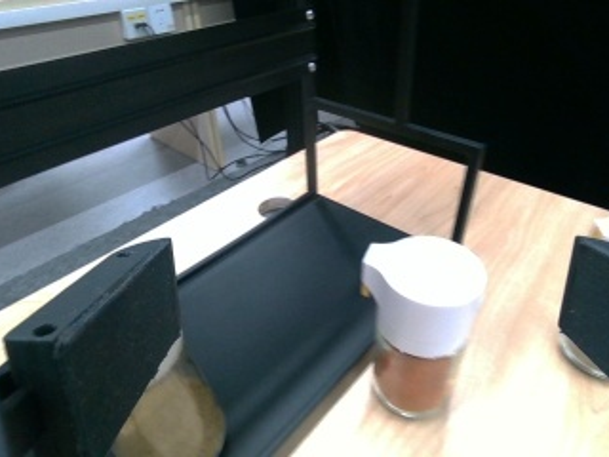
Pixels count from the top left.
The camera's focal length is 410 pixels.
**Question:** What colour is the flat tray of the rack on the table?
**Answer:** Black

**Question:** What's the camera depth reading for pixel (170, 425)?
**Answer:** 9.4 inches

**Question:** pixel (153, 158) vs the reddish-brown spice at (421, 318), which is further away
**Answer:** pixel (153, 158)

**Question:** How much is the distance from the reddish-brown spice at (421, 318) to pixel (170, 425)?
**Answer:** 6.1 inches

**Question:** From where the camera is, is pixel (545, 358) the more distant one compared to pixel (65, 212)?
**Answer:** nope

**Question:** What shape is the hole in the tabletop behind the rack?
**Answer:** Round

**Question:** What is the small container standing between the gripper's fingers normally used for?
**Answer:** It is normally used for storing and dispensing seasoning.

